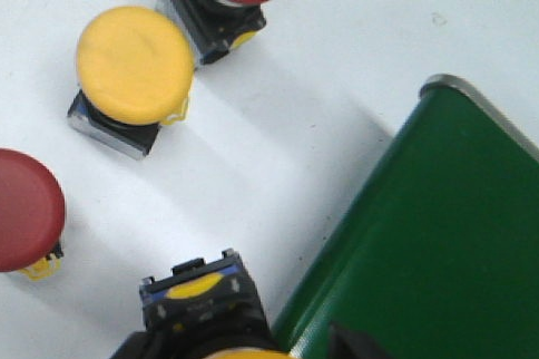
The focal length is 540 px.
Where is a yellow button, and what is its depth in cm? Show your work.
Location: (135, 58)
Opposite edges: (77, 65), (193, 65)
Size in the image = 193 - 77 = 116 px
Physical size ≈ 3.8 cm
Depth = focal length × physical size / size in the image = 540 × 3.8 / 116 = 17.7 cm
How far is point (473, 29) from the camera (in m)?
0.309
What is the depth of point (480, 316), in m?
0.225
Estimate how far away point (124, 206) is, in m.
0.252
